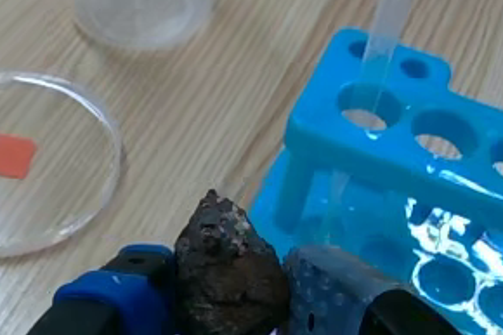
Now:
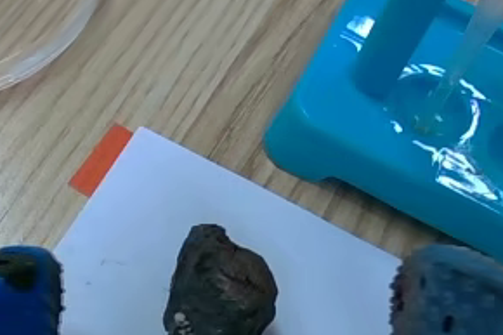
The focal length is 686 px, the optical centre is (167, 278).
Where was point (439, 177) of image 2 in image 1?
hidden
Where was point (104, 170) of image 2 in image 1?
hidden
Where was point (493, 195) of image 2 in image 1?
hidden
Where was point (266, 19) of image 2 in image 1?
[224, 181]
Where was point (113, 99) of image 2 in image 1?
[131, 240]
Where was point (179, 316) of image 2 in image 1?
moved
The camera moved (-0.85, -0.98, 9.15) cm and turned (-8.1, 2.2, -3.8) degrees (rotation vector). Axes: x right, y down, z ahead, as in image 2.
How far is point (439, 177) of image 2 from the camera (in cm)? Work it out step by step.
Same point in image 1: hidden, so can't triangulate
Depth by eye ≈ 13.4 cm
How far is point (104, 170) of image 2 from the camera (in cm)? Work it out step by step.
Same point in image 1: hidden, so can't triangulate
Depth by eye ≈ 14.4 cm
